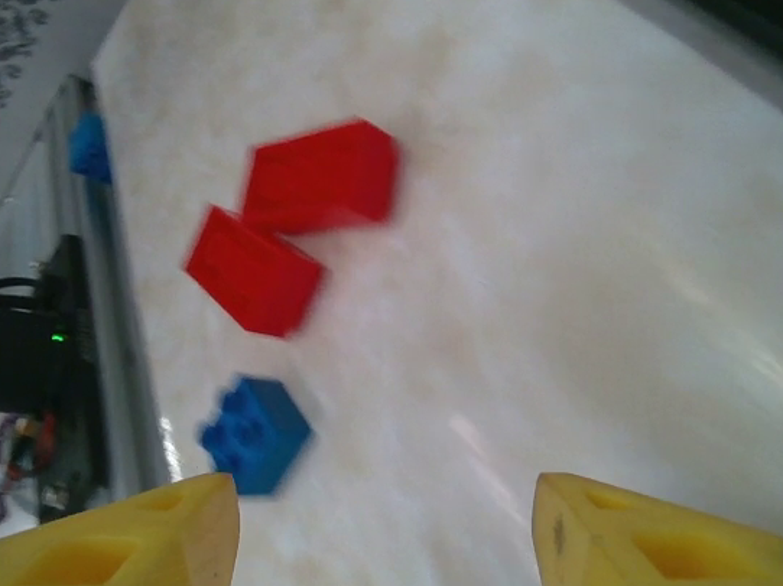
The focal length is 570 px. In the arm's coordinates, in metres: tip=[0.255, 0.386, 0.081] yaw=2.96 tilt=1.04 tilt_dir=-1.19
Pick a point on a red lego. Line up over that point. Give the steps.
Red lego: at (327, 179)
Where the gripper would land: (566, 502)
Error right in the picture ≈ -0.062 m
Error up in the picture ≈ 0.105 m
Picture right, in the arm's axes = (cos(yaw), sin(yaw)) = (cos(2.96), sin(2.96)) = (-0.984, 0.181)
Picture up, in the arm's axes = (-sin(yaw), cos(yaw)) = (-0.181, -0.984)
Move = error right × picture right + error up × picture up = -0.062 × (-0.984, 0.181) + 0.105 × (-0.181, -0.984) = (0.042, -0.115) m
New position = tip + move = (0.255, 0.386) + (0.042, -0.115) = (0.297, 0.271) m
Distance to move = √(0.042² + (-0.115)²) = 0.122 m
Lined up to begin with (within 0.02 m)? 0.122 ≥ 0.02, so no
